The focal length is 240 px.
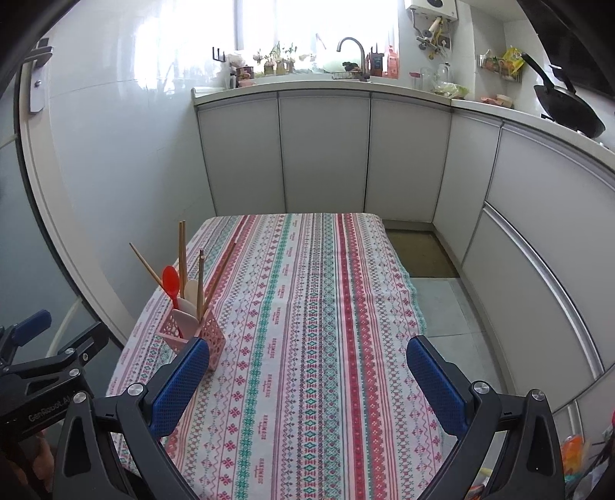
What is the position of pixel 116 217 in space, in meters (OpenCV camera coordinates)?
(-0.580, -0.162, 0.527)

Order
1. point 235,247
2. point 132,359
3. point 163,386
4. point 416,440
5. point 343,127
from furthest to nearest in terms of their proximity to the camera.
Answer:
1. point 343,127
2. point 235,247
3. point 132,359
4. point 416,440
5. point 163,386

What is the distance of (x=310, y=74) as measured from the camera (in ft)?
3.74

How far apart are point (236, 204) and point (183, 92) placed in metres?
0.67

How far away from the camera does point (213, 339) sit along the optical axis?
0.36 metres

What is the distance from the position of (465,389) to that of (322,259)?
53.2 centimetres

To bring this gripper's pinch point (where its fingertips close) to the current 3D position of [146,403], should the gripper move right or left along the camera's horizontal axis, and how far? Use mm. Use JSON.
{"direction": "left", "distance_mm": 59}

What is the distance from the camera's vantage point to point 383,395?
1.075 feet

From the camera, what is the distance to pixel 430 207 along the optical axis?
1142 millimetres

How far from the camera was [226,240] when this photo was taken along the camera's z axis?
0.67 meters

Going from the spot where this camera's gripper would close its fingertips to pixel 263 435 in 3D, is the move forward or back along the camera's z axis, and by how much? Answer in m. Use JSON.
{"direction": "forward", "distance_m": 0.156}

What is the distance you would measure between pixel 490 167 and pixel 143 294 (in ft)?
4.34

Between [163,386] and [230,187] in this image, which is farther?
[230,187]

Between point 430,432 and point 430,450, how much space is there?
0.098ft

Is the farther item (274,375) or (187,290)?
(274,375)

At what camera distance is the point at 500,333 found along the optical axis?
0.60 m

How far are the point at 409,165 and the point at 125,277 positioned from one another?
1269 millimetres

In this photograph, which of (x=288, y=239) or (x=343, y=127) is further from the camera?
(x=343, y=127)

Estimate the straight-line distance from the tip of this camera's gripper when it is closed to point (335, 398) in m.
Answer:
0.26

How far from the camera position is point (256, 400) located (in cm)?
32.7

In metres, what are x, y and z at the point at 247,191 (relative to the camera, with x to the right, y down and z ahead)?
(-0.318, -0.408, 1.150)

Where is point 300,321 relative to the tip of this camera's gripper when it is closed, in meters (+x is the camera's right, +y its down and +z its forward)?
(-0.017, 0.060, 0.318)

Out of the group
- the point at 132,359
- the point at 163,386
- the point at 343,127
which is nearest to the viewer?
the point at 163,386

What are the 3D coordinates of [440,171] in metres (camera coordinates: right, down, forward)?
(0.669, -0.504, 0.998)

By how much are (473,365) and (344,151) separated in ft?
3.41

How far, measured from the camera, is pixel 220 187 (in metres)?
1.14

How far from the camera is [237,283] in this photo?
0.53m
